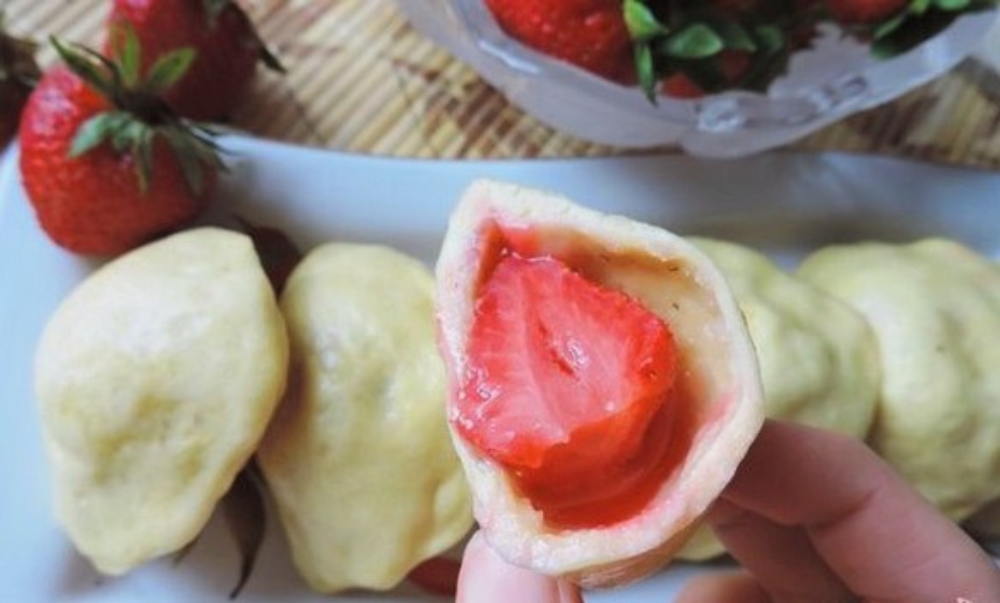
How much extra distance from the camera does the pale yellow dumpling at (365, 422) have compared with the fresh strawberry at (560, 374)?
0.097 m.
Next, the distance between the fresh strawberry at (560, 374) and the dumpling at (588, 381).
0.004 m.
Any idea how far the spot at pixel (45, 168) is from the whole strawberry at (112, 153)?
0.014 m.
